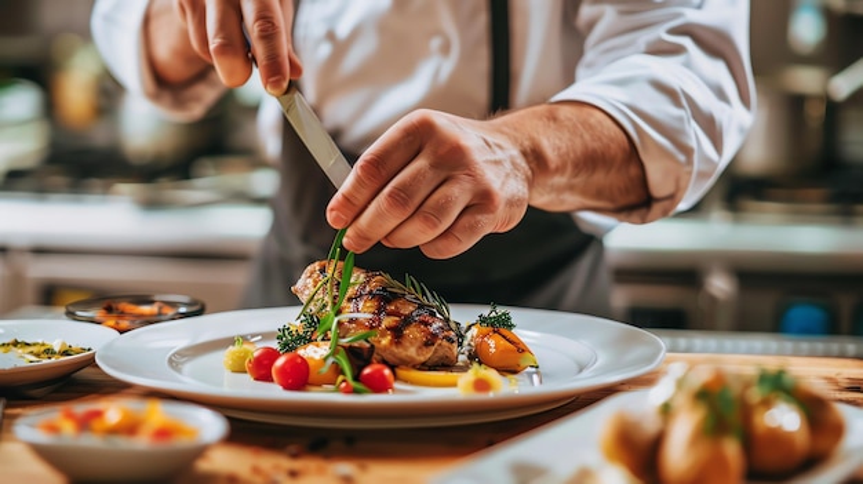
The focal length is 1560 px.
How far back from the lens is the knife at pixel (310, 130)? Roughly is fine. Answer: The range from the camera to the knife at pixel (310, 130) is 89cm.
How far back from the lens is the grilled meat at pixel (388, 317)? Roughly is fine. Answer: The range from the camera to the grilled meat at pixel (388, 317) is 88cm.
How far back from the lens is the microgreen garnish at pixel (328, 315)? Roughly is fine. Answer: The range from the camera to the microgreen garnish at pixel (328, 315) is 86cm.
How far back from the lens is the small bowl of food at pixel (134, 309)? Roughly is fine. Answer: The range from the camera to the small bowl of food at pixel (134, 309) is 99cm.
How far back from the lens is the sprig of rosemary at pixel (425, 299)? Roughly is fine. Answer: The range from the camera to the sprig of rosemary at pixel (425, 299) is 92cm.
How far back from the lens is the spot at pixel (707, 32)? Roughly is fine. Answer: The range from the camera to the spot at pixel (707, 32) is 104cm.
